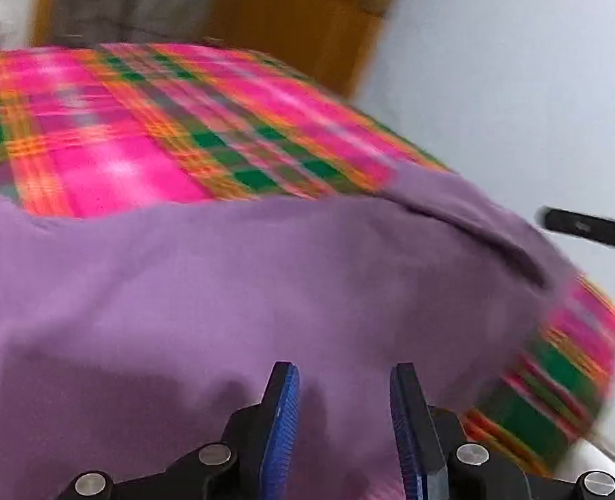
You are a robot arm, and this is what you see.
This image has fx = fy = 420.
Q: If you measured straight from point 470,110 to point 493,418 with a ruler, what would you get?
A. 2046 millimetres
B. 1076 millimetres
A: B. 1076 millimetres
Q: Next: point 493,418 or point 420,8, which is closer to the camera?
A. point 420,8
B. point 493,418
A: B. point 493,418
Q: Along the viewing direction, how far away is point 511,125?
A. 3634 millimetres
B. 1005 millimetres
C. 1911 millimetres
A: B. 1005 millimetres
